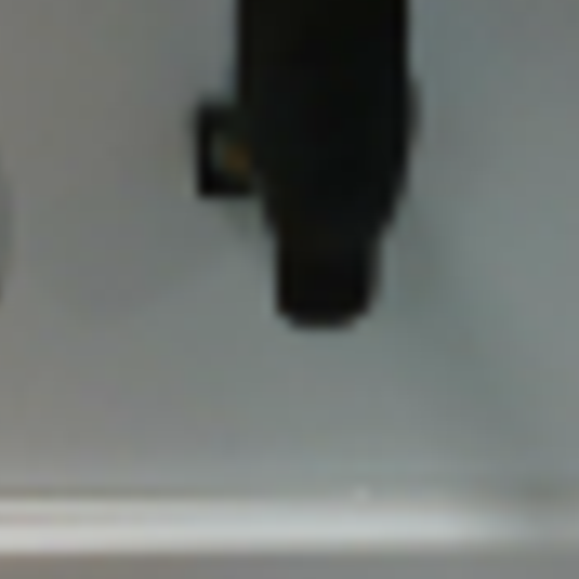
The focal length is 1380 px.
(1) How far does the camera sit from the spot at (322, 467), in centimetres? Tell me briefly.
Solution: It's roughly 35 cm from the lens.
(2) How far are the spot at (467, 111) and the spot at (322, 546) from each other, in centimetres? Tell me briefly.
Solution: The distance is about 11 cm.
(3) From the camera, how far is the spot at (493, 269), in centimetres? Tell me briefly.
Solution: I'd say 32 cm.
